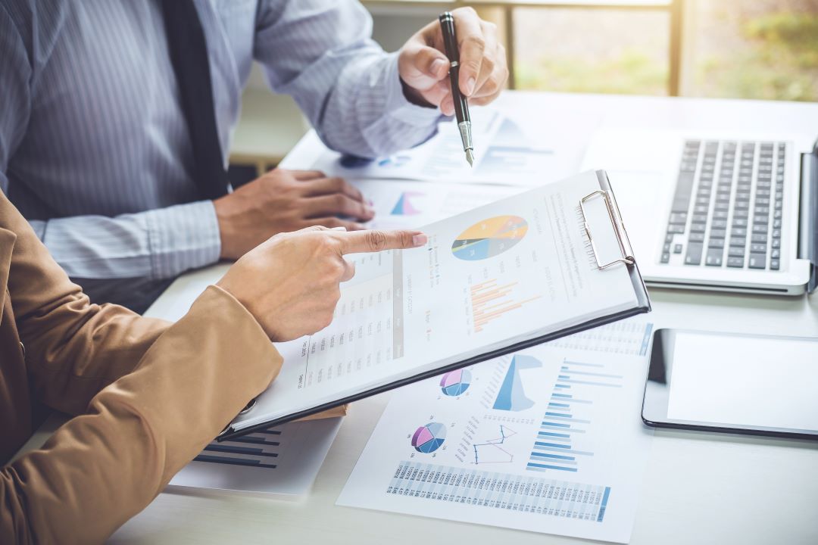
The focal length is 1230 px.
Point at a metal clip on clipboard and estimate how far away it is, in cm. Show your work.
Location: (613, 224)
Edge pixels: (594, 191), (626, 265)
Size in the image = √((626 − 594)² + (265 − 191)²) = 81 px
Real size ≈ 5.8 cm
Depth = focal length × real size / size in the image = 1230 × 5.8 / 81 = 88.1 cm
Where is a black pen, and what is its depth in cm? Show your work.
Location: (456, 86)
Edge pixels: (444, 11), (470, 165)
Size in the image = √((470 − 444)² + (165 − 11)²) = 156 px
Real size ≈ 14.3 cm
Depth = focal length × real size / size in the image = 1230 × 14.3 / 156 = 112.8 cm
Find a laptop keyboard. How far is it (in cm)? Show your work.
Location: (727, 206)
Edge pixels: (706, 265), (750, 142)
Size in the image = √((750 − 706)² + (265 − 142)²) = 131 px
Real size ≈ 11.6 cm
Depth = focal length × real size / size in the image = 1230 × 11.6 / 131 = 108.9 cm
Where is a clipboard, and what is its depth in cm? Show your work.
Location: (528, 343)
Edge pixels: (216, 438), (629, 248)
Size in the image = √((629 − 216)² + (438 − 248)²) = 455 px
Real size ≈ 32.1 cm
Depth = focal length × real size / size in the image = 1230 × 32.1 / 455 = 86.8 cm
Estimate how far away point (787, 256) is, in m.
1.034
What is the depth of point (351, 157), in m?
1.336
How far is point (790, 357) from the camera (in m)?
0.947
